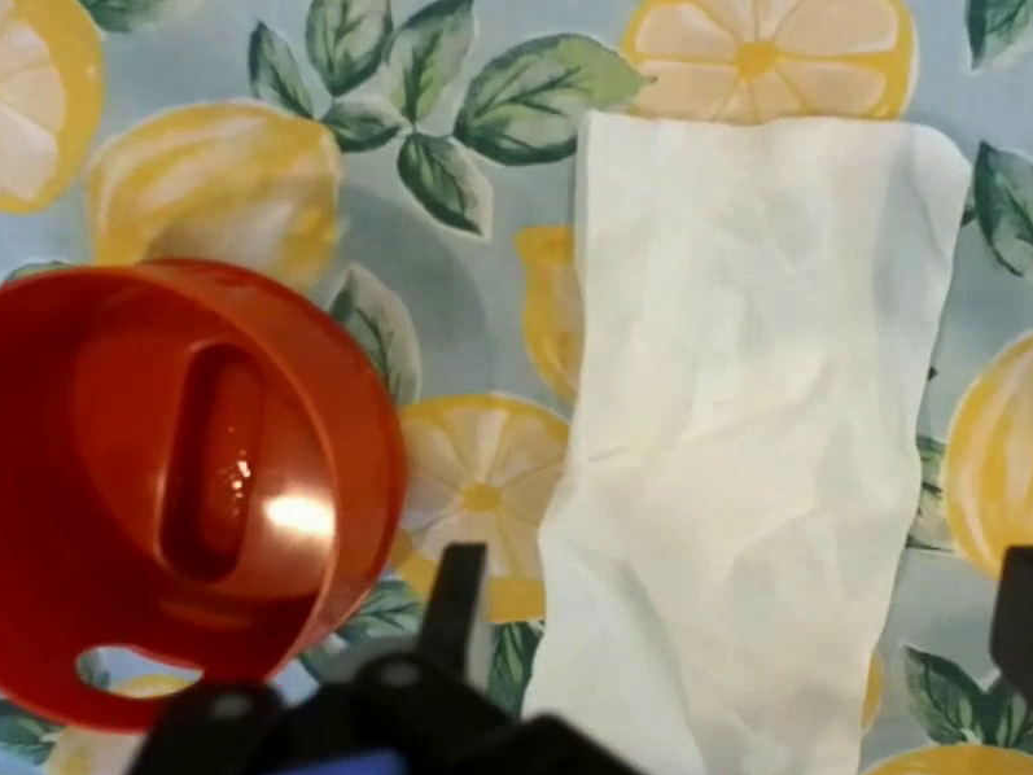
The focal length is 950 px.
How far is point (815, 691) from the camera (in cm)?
27.0
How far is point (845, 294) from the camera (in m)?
0.26
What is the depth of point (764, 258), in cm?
25.9
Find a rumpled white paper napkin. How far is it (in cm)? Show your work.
Pixel: (749, 414)
Edge pixels: (571, 438), (919, 474)
Size in the image = √((919 - 571)² + (474 - 438)²) = 350 px
Physical size ≈ 9.7 cm
Depth = focal length · physical size / size in the image = 950 · 9.7 / 350 = 26.3 cm
